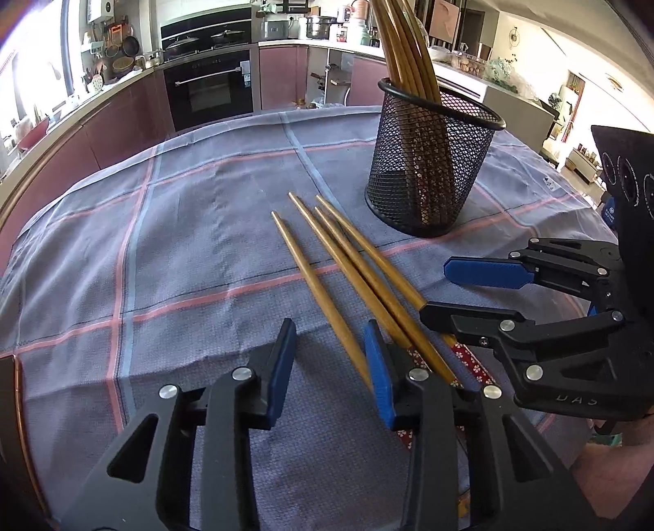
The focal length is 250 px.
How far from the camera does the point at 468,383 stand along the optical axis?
114 mm

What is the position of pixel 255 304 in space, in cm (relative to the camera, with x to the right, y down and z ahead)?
(-4.2, 2.3, 13.8)

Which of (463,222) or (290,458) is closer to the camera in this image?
(290,458)

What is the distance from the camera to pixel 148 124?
132.2cm

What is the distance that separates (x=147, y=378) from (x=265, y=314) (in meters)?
0.080

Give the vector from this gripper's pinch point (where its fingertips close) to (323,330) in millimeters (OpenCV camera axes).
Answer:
(-3, 1, 1)

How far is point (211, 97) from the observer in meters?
1.692

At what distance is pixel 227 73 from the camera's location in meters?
1.570

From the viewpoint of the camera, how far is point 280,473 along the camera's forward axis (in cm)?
8.3

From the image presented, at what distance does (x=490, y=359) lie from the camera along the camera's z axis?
12.2 cm

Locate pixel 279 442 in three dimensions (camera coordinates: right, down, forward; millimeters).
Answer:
(-23, 83, 93)

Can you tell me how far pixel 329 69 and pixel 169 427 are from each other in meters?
1.889

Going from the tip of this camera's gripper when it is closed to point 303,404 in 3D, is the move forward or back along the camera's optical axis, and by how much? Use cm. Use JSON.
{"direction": "back", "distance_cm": 2.4}

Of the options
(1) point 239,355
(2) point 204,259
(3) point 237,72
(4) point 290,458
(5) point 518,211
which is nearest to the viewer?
(4) point 290,458

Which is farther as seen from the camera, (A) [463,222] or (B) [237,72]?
(B) [237,72]

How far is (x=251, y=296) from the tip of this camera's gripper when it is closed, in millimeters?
49

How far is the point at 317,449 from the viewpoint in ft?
0.304

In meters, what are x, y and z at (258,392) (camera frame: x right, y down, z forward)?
(-0.024, 0.043, 0.074)

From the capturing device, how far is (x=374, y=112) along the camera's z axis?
0.314m

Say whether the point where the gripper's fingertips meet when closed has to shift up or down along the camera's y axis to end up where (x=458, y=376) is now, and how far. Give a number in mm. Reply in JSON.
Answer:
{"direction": "down", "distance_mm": 28}

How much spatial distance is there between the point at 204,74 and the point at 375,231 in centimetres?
233.3

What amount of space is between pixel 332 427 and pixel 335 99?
6.056ft

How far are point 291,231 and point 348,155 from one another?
0.125m

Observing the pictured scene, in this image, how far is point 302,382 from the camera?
11.4cm

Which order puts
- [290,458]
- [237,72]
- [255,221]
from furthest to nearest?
1. [237,72]
2. [255,221]
3. [290,458]

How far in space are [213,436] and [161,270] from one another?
0.132 meters

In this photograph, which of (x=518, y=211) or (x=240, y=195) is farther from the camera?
(x=518, y=211)
